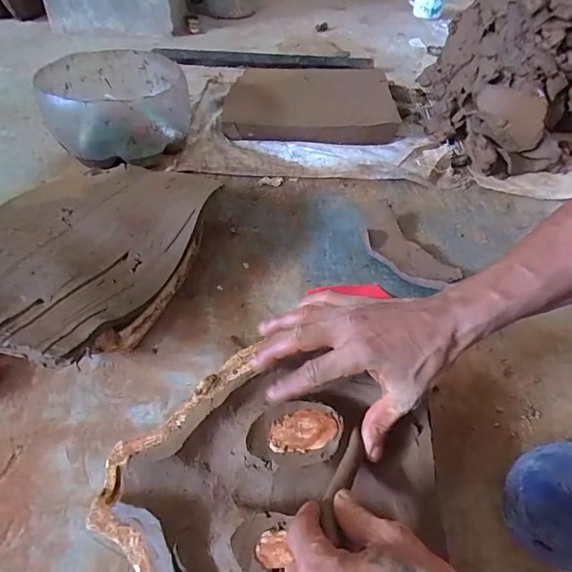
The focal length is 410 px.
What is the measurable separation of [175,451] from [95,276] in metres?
0.218

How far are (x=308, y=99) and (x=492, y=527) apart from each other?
2.618 feet

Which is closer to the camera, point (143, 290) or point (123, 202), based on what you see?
point (143, 290)

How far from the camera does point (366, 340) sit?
1.062 feet

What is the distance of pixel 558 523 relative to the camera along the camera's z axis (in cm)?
32.2

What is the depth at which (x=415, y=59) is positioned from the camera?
1.105m

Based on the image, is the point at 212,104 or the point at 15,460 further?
the point at 212,104

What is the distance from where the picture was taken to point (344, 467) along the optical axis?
325mm

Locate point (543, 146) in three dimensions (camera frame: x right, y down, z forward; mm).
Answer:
(458, -249, 727)

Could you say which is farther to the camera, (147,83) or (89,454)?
(147,83)

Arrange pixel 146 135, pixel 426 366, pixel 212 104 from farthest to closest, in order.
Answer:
pixel 212 104 > pixel 146 135 > pixel 426 366

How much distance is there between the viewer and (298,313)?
37.8 cm

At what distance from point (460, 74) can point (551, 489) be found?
816mm

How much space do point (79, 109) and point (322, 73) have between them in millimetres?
528

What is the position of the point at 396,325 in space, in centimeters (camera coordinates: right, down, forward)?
(9.1, 3.2, 33.6)

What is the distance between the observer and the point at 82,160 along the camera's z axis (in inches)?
26.73

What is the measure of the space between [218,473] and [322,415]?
100 millimetres

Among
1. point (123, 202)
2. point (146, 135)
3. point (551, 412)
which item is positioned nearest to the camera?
point (551, 412)

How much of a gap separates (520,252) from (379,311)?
12.7cm

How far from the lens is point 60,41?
1.190 metres

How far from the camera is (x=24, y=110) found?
83.3 cm

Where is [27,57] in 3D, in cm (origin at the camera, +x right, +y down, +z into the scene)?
(-73.7, -64.9, 116.2)

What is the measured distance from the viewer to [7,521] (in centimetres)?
34.8
